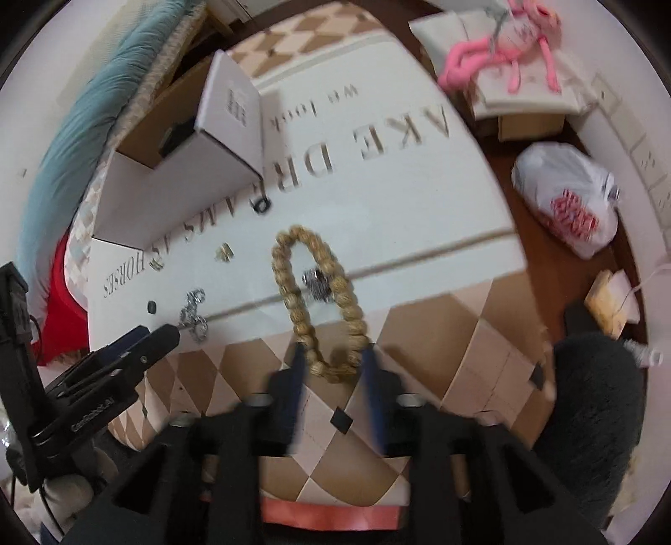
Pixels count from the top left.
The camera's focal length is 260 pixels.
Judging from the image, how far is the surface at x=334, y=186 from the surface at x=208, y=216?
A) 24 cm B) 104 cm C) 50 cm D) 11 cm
D) 11 cm
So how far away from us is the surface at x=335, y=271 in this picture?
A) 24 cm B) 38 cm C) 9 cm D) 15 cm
D) 15 cm
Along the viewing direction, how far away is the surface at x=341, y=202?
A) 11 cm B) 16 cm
B) 16 cm
